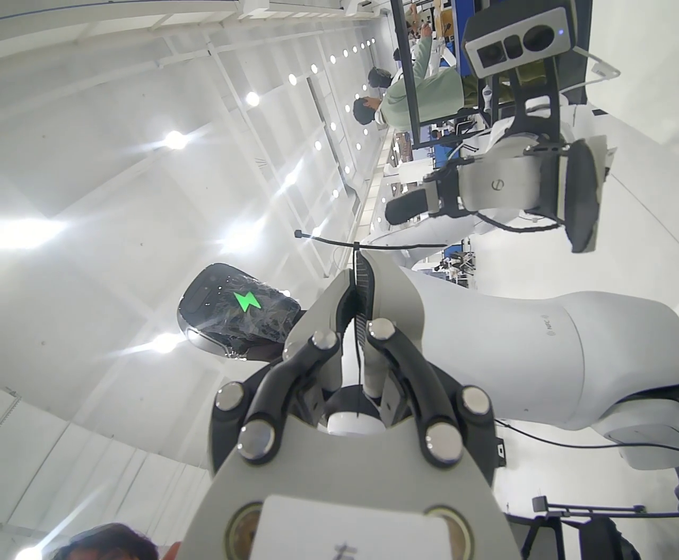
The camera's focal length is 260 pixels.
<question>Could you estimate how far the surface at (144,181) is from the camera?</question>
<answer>309.8 centimeters</answer>
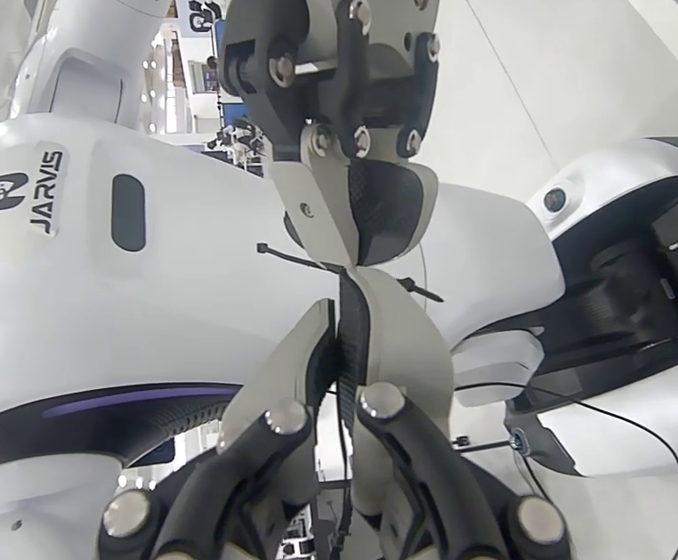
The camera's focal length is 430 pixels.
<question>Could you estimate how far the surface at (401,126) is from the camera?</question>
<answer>14.8 centimeters</answer>
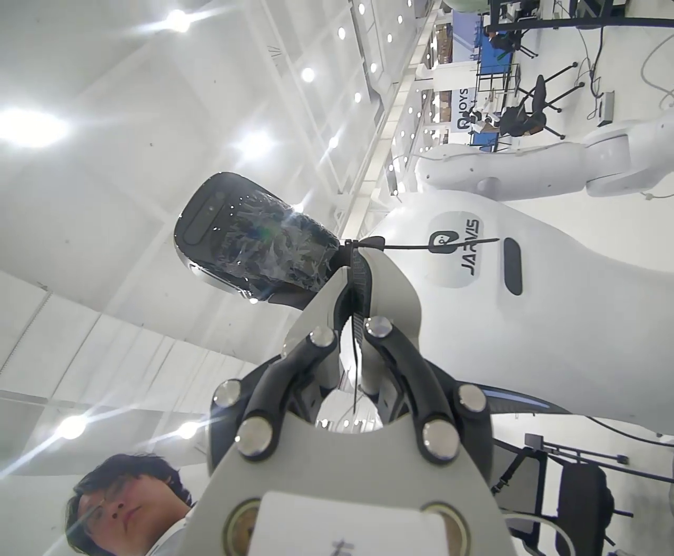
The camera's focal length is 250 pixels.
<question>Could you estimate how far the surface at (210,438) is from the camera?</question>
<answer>6.6 centimeters</answer>
